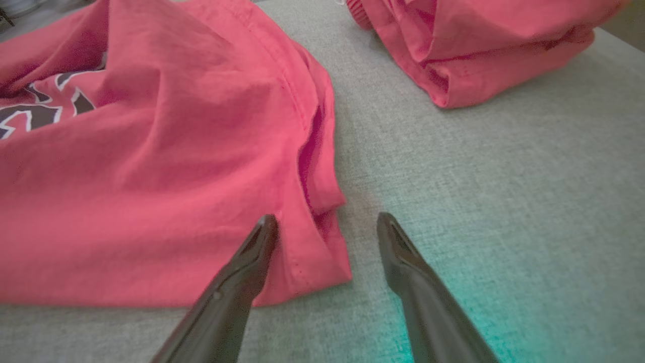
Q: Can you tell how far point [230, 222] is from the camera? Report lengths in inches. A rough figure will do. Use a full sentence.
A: The distance from the camera to point [230, 222] comes out to 4 in.
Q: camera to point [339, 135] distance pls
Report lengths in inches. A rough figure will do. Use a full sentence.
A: The distance from the camera to point [339, 135] is 5 in.
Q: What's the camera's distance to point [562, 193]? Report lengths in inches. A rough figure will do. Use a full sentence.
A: Along the camera's viewing axis, point [562, 193] is 4 in out.
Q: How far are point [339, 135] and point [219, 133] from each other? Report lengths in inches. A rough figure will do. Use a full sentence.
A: A string stretched from point [339, 135] to point [219, 133] would measure 2 in.
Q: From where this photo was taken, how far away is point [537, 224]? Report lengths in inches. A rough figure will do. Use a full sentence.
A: The depth of point [537, 224] is 4 in.
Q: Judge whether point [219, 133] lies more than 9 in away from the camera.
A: No.
